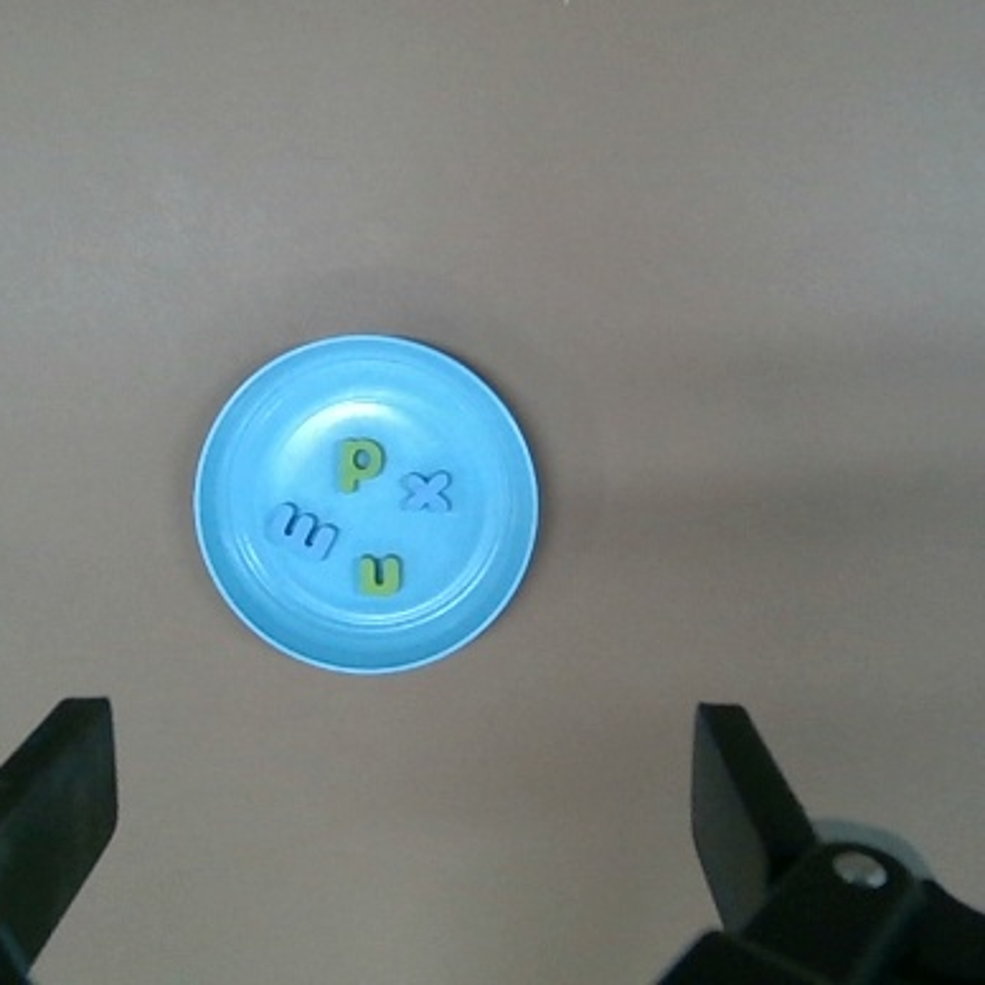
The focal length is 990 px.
How wide is the blue plate from the gripper's point of view? [metres]
=> Roughly 0.199 m.
Along the viewing direction, how far away is the blue plate? [metres]
=> 0.590 m or so.
